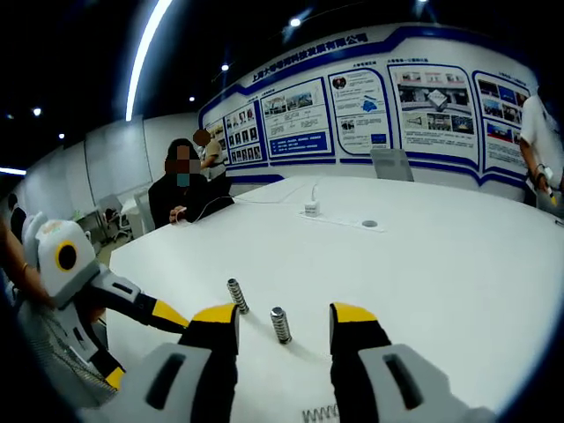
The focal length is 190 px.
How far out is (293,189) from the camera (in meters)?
0.880

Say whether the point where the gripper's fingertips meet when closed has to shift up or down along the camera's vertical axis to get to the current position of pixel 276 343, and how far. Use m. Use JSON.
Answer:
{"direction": "down", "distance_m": 0.087}

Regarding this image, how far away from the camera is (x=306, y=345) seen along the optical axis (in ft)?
0.579

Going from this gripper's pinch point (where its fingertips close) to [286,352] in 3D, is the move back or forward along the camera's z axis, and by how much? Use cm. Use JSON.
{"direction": "forward", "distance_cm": 4.5}

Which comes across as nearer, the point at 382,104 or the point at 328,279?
the point at 328,279

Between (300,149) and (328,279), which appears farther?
(300,149)

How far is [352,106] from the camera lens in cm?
178.0

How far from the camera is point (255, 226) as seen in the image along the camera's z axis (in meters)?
0.526

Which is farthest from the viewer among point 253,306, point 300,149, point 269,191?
point 300,149

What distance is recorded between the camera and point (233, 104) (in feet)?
9.921

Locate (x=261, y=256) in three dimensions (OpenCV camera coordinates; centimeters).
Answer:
(-5.0, 7.9, 37.6)

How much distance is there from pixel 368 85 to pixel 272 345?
2.316 metres

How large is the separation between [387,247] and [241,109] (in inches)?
136.65

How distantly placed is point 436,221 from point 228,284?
514 millimetres

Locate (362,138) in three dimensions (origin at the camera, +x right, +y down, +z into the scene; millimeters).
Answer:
(899, -922, 1886)

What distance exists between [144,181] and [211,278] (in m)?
4.573

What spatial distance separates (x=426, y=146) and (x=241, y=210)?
193.5 cm

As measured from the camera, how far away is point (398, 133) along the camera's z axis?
61.94 inches

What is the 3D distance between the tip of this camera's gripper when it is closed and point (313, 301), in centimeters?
13.4

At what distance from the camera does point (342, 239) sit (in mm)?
391

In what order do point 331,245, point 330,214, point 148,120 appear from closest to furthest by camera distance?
point 331,245, point 330,214, point 148,120

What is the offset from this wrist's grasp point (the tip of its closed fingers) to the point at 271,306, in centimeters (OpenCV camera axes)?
(-2.3, 6.5, 11.9)

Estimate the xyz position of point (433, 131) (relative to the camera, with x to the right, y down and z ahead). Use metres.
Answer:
(1.519, -0.887, 1.293)

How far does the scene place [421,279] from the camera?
0.225 meters

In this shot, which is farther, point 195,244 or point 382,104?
point 382,104

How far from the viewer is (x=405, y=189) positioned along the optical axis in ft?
2.230

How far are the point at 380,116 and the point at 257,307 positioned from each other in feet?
7.051
